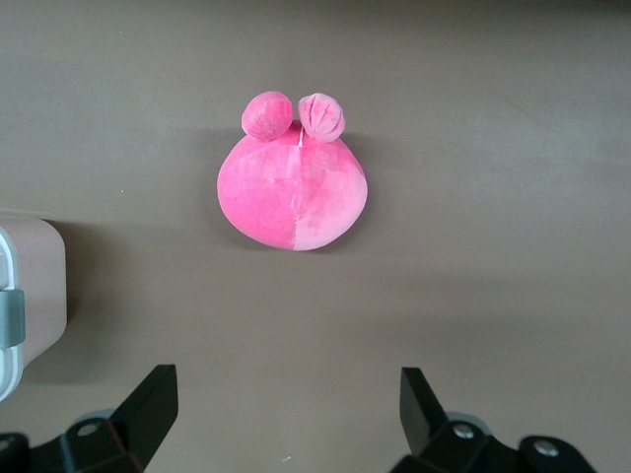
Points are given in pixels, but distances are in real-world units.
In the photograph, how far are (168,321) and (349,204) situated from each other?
339mm

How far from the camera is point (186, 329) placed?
586 mm

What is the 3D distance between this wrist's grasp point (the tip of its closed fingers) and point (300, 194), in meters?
0.28

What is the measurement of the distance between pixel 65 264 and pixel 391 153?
1.674ft

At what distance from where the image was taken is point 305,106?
398 mm

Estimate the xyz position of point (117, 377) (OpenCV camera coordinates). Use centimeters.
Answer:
(-31.4, 22.0, 59.3)

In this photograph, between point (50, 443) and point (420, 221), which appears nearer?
point (50, 443)

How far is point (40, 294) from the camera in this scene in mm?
486

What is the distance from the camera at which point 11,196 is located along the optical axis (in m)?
0.55

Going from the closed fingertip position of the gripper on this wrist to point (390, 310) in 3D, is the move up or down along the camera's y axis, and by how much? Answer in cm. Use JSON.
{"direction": "down", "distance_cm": 5.4}

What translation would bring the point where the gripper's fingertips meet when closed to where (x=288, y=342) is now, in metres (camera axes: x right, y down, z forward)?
(-0.035, 0.103, 0.431)

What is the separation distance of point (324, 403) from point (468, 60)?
56.5cm

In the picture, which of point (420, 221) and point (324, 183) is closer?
point (324, 183)

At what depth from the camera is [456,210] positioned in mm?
575

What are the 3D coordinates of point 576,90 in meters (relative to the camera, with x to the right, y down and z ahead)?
(0.380, -0.218, 0.556)

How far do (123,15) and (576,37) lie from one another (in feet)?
2.10

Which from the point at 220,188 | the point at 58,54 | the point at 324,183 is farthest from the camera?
the point at 58,54

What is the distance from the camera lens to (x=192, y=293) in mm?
579

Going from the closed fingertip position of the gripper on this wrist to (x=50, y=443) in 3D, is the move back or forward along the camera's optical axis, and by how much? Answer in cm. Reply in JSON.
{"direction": "back", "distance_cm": 5.7}

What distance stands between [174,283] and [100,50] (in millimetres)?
344

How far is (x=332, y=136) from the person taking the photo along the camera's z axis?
41.1 centimetres

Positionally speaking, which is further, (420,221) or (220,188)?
(420,221)

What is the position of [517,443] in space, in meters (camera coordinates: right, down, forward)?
(0.331, 0.343, 0.629)

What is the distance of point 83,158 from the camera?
0.54m

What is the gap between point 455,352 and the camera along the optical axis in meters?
0.61

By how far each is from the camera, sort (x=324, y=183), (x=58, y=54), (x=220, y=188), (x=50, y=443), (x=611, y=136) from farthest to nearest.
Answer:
(x=611, y=136) > (x=58, y=54) > (x=220, y=188) > (x=324, y=183) > (x=50, y=443)

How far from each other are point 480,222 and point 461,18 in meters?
0.29
